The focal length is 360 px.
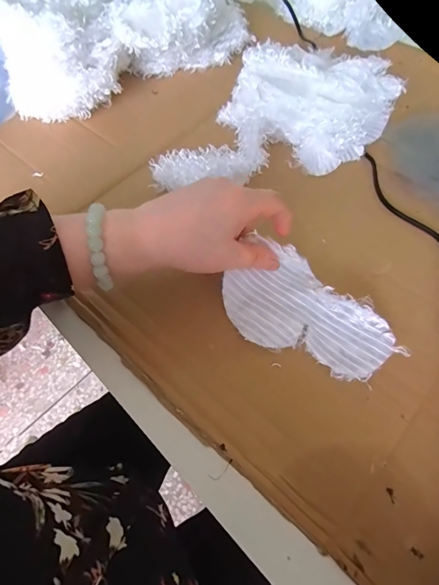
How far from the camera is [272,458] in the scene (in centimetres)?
24.9

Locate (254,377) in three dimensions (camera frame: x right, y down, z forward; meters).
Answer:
(0.027, 0.065, 0.275)

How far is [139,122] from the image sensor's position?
469 millimetres

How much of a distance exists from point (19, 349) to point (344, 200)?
1.14 metres

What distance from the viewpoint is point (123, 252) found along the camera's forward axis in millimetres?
245

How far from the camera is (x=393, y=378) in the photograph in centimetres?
27.4

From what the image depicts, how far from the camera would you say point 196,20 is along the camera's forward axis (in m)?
0.44

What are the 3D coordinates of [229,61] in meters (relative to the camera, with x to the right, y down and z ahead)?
(0.014, -0.319, 0.491)

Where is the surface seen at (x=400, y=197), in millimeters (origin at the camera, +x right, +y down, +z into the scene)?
(184, -97, 362)

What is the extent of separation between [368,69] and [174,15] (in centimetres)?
24.3

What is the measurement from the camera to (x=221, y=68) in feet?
1.60

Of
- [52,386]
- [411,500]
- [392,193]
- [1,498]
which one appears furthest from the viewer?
[52,386]

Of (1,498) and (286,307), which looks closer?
(1,498)

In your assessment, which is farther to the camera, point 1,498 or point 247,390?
point 247,390

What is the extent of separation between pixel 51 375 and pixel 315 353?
1.05 meters

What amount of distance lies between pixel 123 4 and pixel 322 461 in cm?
53.4

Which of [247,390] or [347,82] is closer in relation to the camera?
[247,390]

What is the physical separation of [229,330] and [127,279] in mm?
105

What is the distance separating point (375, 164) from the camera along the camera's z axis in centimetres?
38.1

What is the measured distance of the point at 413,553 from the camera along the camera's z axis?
222mm

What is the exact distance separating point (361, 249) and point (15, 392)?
1120 millimetres

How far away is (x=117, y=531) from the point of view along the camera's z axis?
0.895 feet

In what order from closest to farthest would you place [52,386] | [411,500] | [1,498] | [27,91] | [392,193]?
1. [1,498]
2. [411,500]
3. [392,193]
4. [27,91]
5. [52,386]
